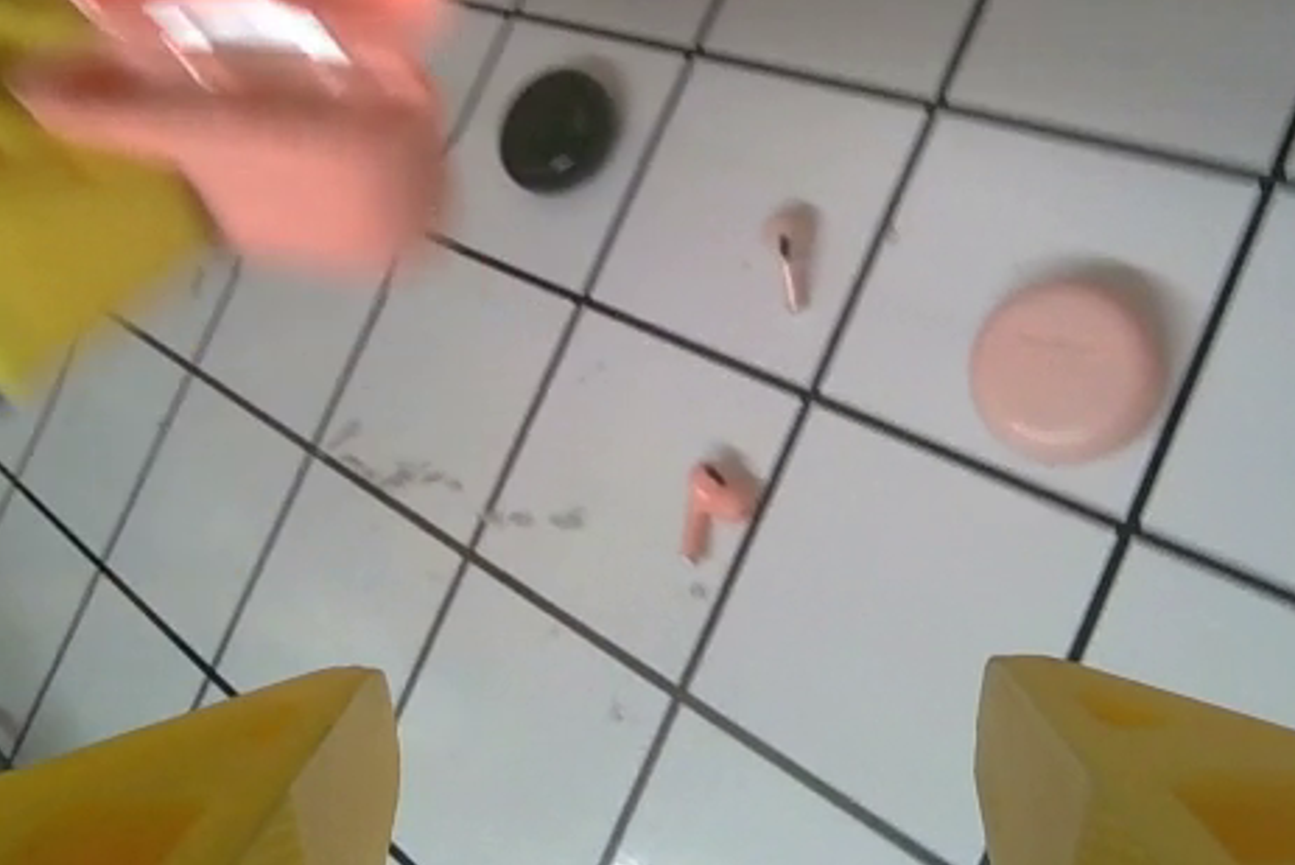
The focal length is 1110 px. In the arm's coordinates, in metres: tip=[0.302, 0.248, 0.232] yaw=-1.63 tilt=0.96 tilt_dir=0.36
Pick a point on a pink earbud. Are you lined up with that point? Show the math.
Pink earbud: pixel (725, 494)
Spot straight below the gripper: (1144, 733)
Error right in the picture ≈ -0.107 m
Error up in the picture ≈ 0.072 m
Picture right, in the arm's axes = (cos(yaw), sin(yaw)) = (cos(-1.63), sin(-1.63)) = (-0.059, -0.998)
Picture up, in the arm's axes = (-sin(yaw), cos(yaw)) = (0.998, -0.059)
Move = error right * picture right + error up * picture up = -0.107 * (-0.059, -0.998) + 0.072 * (0.998, -0.059) = (0.078, 0.103) m
New position = tip + move = (0.302, 0.248) + (0.078, 0.103) = (0.380, 0.351) m
Distance to move = sqrt(0.078^2 + 0.103^2) = 0.129 m
Lined up (within 0.02 m)? 0.129 >= 0.02, so no
